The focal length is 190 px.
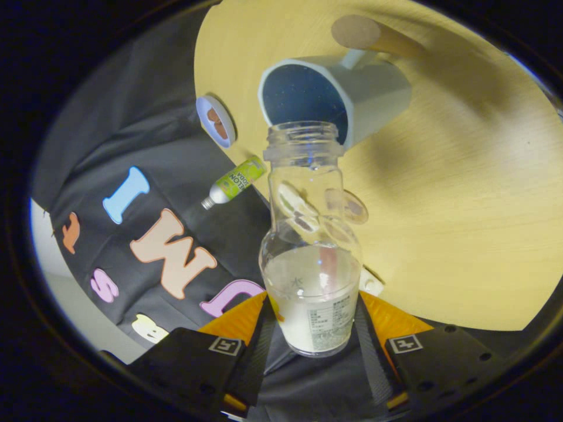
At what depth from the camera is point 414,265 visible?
30.2 centimetres

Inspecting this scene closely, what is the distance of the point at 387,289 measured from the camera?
1.490ft

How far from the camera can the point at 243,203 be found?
81.8 centimetres

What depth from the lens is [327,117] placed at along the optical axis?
0.159 metres

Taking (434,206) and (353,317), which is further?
(434,206)

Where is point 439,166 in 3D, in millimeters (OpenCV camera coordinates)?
(175, -62, 159)

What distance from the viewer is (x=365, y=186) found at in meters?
0.275

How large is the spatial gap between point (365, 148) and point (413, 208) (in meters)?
0.121

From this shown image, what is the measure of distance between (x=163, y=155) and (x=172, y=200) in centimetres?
25.1

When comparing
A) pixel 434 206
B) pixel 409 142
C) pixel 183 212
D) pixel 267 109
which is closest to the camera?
pixel 267 109

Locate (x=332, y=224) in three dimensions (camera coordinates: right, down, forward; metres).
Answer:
(0.026, 0.008, 0.094)

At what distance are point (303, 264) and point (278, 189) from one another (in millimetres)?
45

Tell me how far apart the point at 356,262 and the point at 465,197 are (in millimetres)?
189

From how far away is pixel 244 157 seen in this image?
1.773 feet

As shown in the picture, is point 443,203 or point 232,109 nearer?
point 443,203

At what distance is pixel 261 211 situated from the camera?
2.732ft

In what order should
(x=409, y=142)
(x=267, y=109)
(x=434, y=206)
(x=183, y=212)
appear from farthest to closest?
(x=183, y=212) → (x=434, y=206) → (x=409, y=142) → (x=267, y=109)

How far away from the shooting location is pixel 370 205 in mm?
295

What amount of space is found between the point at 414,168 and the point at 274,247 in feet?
0.668

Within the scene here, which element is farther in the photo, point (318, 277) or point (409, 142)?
point (409, 142)

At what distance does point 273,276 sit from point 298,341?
0.070 m

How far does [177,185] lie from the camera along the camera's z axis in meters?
0.754

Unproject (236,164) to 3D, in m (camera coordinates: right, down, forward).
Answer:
(-0.158, -0.181, 0.630)
